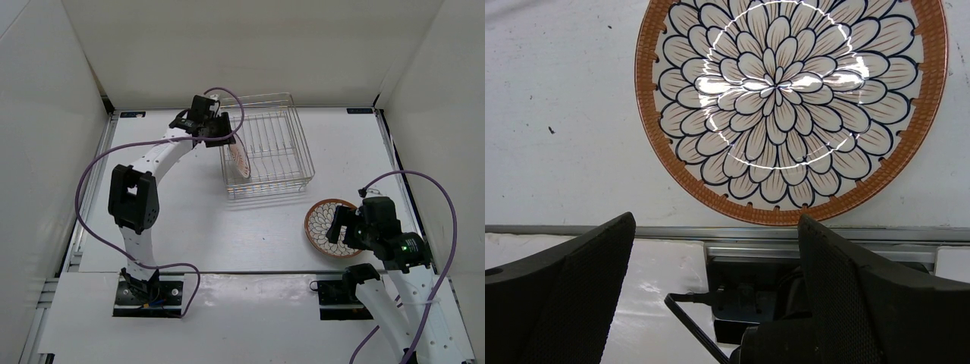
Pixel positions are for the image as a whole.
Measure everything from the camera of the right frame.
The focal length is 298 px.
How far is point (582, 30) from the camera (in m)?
0.268
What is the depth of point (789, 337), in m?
0.171
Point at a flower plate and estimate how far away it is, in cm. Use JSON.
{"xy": [777, 99], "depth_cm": 23.2}
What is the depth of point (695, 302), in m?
0.311
